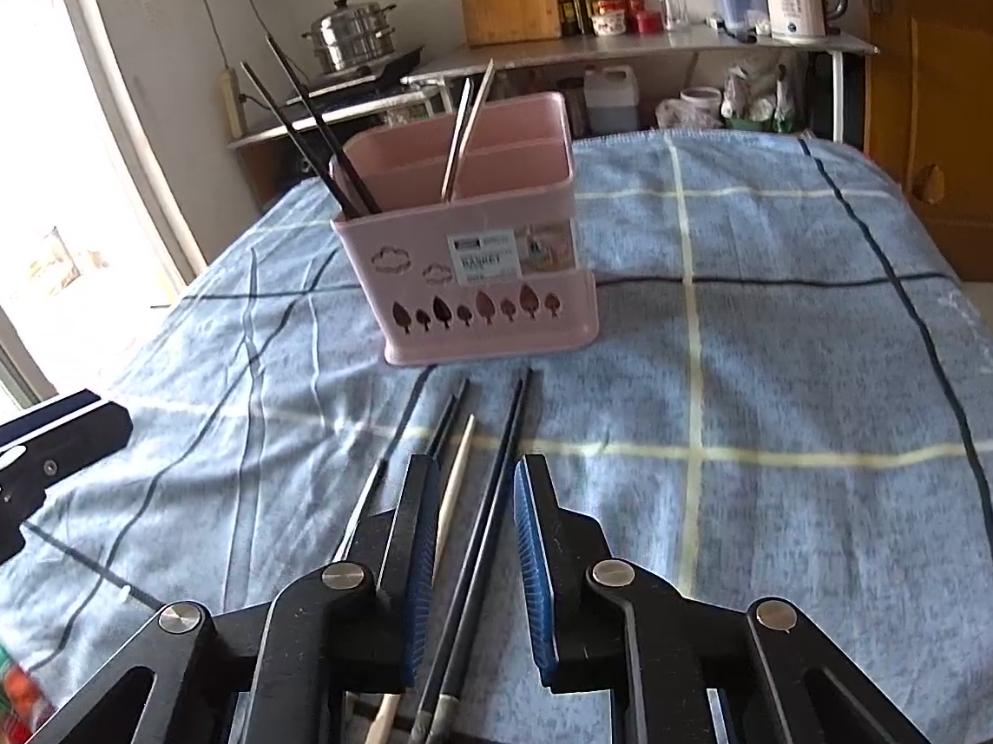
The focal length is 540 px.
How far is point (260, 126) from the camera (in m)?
1.532
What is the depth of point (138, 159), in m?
1.289
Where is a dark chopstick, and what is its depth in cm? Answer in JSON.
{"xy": [328, 138], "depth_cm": 31.9}
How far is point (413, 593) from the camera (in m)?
0.079
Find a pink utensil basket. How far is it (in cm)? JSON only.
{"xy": [477, 275], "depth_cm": 31.8}
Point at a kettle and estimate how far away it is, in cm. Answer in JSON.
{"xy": [796, 1], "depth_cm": 85.1}
